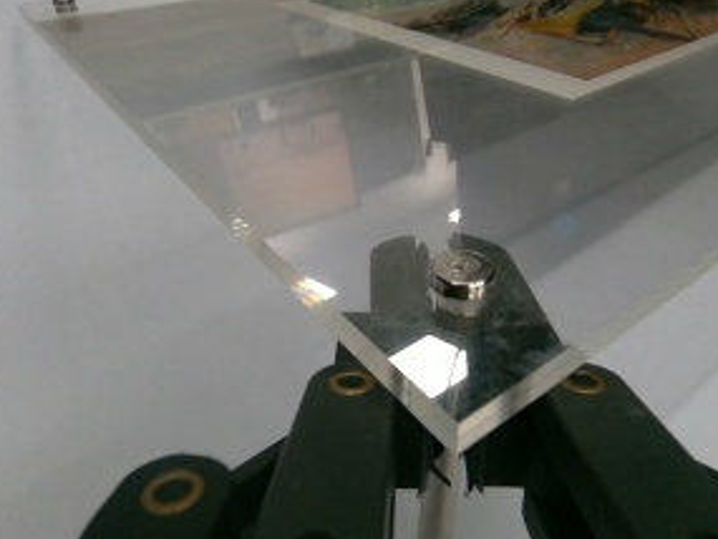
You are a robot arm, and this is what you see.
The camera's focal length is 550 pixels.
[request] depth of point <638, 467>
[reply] about 5.7 centimeters
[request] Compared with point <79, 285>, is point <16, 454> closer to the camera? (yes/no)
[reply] yes
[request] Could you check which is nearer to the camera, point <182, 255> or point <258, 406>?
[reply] point <258, 406>
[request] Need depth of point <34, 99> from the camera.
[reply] about 18.6 centimeters
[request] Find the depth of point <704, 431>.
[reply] about 13.6 centimeters
